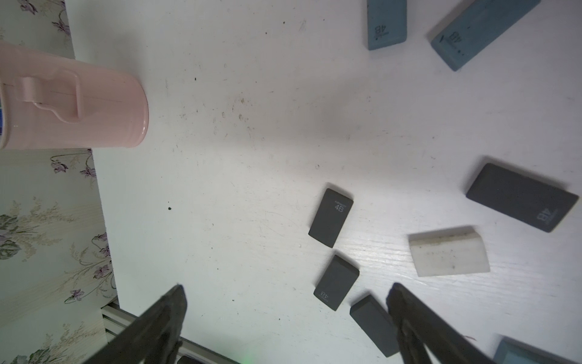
If a left-to-right scan line sweeps across the photo, does it pass the gripper after or before the dark eraser at [340, 276]?
A) after
B) before
Answer: B
If every pixel's x were replaced by width minus x, which side would the pink cup land on, left or right?
A) right
B) left
Answer: A
Going by the picture, should the pink cup be shifted right or left to make it more off-centre?
A) left
B) right
Answer: A
To have a horizontal scan of the image reach the black eraser at [336, 203] before the off-white eraser at [443, 255], should it begin at the left or right edge?
A) left
B) right
Answer: A
For a person standing where the camera is and facing the same way, which hand, right or left, is nearer to the off-white eraser at [443, 255]?
A) right
B) left
Answer: A
